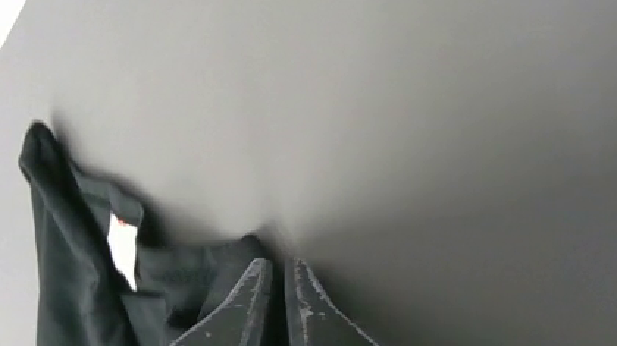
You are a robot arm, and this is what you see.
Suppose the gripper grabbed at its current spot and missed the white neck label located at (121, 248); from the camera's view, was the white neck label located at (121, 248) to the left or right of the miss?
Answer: Left.
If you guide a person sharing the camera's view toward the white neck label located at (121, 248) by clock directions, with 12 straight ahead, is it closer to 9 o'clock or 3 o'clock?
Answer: 9 o'clock.
